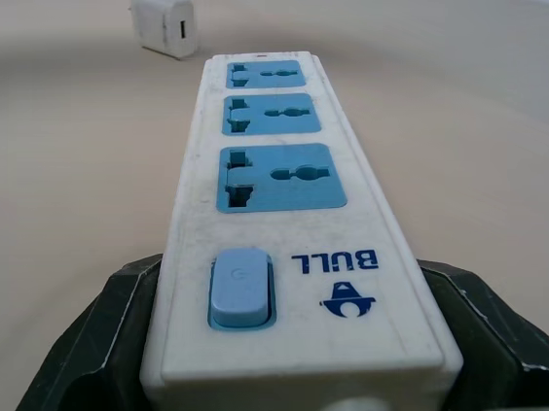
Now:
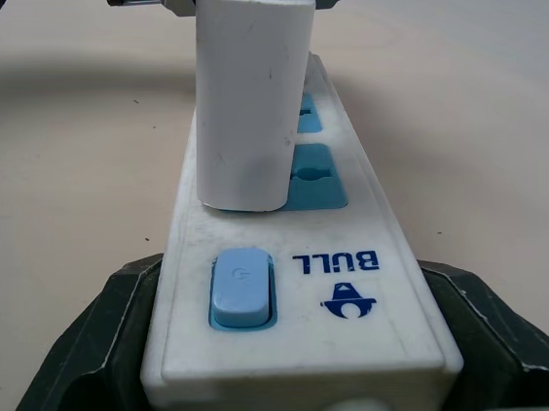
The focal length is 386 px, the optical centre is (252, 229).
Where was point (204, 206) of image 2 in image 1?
moved
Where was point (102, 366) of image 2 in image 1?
on the gripper
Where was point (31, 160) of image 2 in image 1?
out of view
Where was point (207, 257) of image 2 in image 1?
moved
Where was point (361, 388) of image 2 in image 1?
on the gripper
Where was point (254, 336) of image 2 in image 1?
moved
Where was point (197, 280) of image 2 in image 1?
moved
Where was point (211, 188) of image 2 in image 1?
moved
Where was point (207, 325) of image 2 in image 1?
moved
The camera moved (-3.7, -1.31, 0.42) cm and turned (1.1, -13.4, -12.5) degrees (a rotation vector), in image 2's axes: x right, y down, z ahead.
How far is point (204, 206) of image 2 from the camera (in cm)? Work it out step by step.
Match in image 1: it moved, so can't triangulate
Estimated depth: about 9.5 cm
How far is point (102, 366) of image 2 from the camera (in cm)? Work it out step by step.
Match in image 1: it moves with the camera, so can't triangulate
Estimated depth: about 5.7 cm
